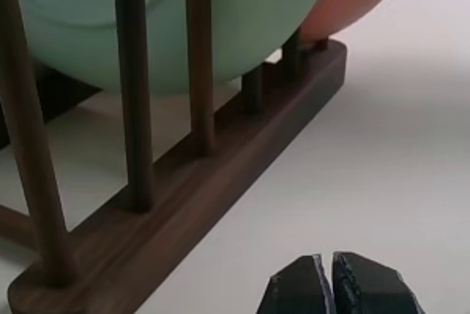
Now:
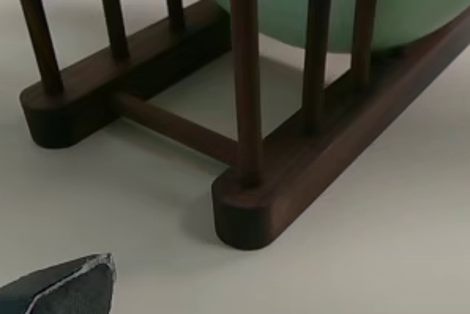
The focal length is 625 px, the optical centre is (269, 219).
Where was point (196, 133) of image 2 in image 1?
[0, 217]
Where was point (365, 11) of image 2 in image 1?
[200, 61]
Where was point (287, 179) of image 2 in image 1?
[110, 271]
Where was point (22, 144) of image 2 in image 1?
out of view
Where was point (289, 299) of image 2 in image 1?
out of view
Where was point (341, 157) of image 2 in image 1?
[184, 235]
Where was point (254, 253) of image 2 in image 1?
out of view
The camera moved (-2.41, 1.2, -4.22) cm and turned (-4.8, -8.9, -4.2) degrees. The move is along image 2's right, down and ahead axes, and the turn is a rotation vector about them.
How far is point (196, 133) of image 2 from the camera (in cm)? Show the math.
In image 1: (0, 217)
Lens distortion: small
With the camera's turn undone = (0, 217) rotated by (4.8, 8.9, 4.2) degrees = (110, 151)
Parallax in x = 110 - 196 = -86 px
Pixels from centre = 110 - 269 = -159 px
Depth = (focal length · move right - pixels from centre · move ahead) / parallax = (625 · (-2.41) - (-159) · (-4.22)) / (-86) = (-1506.25 - 670.98) / (-86) = -2177.23 / (-86) = 25.3 cm
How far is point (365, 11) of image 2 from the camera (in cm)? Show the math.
In image 1: (200, 61)
Lens distortion: small
With the camera's turn undone = (200, 61) rotated by (4.8, 8.9, 4.2) degrees = (311, 3)
Parallax in x = 311 - 365 = -54 px
Pixels from centre = 311 - 269 = 42 px
Depth = (focal length · move right - pixels from centre · move ahead) / parallax = (625 · (-2.41) - 42 · (-4.22)) / (-54) = (-1506.25 - (-177.24)) / (-54) = -1329.01 / (-54) = 24.6 cm
